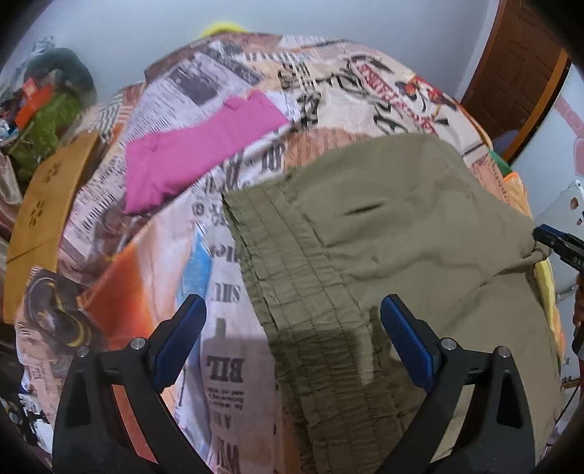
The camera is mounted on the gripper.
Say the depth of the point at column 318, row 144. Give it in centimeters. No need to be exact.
About 25 centimeters.

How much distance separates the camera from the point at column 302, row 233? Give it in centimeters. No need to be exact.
Somewhere near 16 centimeters.

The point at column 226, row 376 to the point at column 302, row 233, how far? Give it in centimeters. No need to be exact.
I get 12 centimeters.

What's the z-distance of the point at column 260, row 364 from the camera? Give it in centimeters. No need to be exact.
The depth is 13 centimeters.

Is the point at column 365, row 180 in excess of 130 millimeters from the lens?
yes

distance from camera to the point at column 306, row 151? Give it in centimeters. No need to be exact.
About 24 centimeters.

